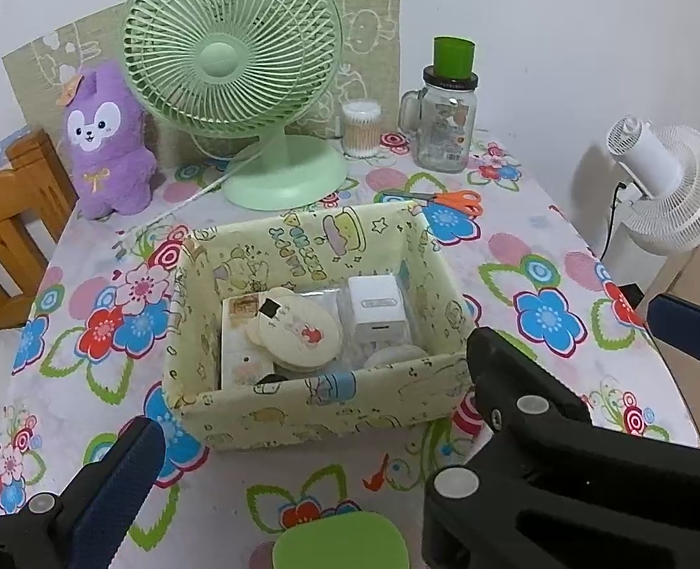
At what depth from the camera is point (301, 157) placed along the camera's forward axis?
516 mm

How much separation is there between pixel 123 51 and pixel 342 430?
0.395 metres

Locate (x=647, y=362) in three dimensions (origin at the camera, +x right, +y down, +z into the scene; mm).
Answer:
(315, 75, 319)

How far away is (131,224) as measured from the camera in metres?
0.478

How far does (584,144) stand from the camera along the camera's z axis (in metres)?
0.712

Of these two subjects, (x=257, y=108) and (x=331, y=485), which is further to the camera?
(x=257, y=108)

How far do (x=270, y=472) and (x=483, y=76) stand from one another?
651mm

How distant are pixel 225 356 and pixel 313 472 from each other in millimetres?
117

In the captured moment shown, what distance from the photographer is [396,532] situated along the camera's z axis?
0.231 meters

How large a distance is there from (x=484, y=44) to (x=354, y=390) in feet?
1.954

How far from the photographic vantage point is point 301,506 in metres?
0.251

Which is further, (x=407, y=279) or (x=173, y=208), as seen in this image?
(x=173, y=208)

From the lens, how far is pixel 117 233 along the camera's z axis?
46.5 cm

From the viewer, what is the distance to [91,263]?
16.87 inches

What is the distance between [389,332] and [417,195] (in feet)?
0.842

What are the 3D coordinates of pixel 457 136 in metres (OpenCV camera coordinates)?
(0.143, -0.196, 0.479)

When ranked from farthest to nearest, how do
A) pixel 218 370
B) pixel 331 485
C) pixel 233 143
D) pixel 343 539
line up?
pixel 233 143 → pixel 218 370 → pixel 331 485 → pixel 343 539

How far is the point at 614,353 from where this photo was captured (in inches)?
13.00

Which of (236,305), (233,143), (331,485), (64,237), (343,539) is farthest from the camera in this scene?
(233,143)

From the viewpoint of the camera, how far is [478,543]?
4.6 cm

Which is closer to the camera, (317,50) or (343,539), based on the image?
(343,539)

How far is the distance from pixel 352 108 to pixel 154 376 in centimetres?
42.7

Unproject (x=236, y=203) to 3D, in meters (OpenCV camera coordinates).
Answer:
(-0.147, -0.107, 0.490)
